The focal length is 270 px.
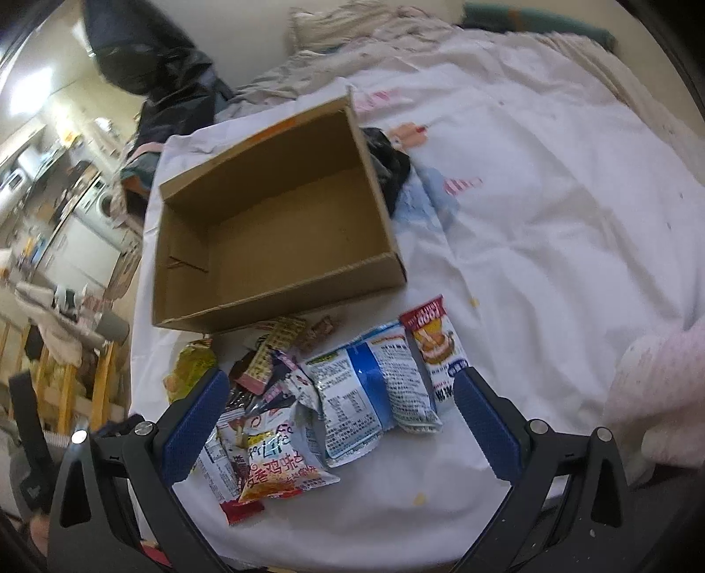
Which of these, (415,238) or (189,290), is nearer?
(415,238)

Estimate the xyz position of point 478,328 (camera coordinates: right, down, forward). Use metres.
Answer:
(0.119, 0.031, 0.213)

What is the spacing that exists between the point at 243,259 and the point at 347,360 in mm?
232

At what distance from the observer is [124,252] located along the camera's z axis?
2158mm

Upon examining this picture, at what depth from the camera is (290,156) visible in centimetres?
29.9

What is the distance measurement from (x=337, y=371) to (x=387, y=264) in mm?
91

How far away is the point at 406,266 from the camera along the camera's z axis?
28.8 cm

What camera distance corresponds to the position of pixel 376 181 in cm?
21.9

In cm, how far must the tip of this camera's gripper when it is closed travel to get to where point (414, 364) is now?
9.8

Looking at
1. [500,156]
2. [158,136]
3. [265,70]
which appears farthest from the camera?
[265,70]

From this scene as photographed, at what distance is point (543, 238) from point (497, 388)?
0.538 ft

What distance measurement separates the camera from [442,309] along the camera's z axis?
0.749ft

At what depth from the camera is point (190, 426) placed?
0.073m

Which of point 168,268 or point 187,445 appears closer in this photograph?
point 187,445

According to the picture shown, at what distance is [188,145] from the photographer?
0.581 m

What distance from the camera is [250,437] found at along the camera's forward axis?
204 mm

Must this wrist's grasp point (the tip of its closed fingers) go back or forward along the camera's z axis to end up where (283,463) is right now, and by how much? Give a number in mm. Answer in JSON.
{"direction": "forward", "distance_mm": 45}

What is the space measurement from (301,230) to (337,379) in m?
0.212

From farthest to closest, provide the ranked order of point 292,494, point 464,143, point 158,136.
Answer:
point 158,136 → point 464,143 → point 292,494

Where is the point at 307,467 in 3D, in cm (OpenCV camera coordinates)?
(-2.5, 12.8, 16.8)

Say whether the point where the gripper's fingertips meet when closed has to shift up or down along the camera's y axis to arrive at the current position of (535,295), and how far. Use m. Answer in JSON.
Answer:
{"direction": "up", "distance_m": 0.034}

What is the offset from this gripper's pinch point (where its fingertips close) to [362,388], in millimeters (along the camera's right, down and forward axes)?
(14, 31, 54)

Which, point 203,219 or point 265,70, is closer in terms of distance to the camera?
point 203,219

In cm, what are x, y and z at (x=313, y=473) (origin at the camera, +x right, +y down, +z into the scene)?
(-2.1, 13.2, 16.7)

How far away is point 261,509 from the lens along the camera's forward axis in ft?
0.640

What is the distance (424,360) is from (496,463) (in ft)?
0.492

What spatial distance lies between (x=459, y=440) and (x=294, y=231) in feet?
0.988
